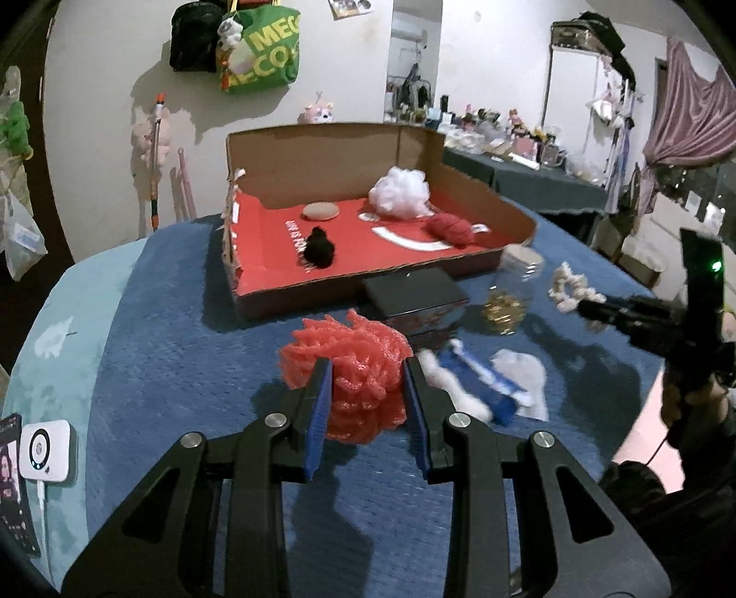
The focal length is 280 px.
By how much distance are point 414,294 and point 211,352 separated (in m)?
0.168

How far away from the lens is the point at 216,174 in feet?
3.511

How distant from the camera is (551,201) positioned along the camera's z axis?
3.415 ft

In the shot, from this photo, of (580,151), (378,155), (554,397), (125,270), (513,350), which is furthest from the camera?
(580,151)

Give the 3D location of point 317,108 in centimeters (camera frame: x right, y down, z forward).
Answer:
(-20.7, -80.5, 103.2)

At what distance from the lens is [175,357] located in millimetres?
197

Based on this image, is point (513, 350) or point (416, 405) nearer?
point (416, 405)

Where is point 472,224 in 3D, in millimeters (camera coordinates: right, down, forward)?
(168, -108, 413)

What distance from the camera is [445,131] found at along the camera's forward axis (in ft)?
3.376

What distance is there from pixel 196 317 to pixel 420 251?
269 millimetres

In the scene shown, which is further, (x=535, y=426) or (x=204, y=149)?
(x=204, y=149)

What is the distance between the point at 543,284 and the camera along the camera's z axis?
32.4 centimetres

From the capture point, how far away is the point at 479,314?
10.59 inches

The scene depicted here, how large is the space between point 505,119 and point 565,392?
6.249 ft

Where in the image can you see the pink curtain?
(686, 115)

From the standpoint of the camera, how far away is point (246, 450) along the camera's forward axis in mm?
63

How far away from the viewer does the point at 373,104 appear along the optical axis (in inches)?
45.48

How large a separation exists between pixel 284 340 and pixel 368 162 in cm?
35.1

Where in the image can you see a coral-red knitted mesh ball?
[354, 368]

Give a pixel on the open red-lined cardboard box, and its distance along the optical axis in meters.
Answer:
(359, 258), 0.328 meters
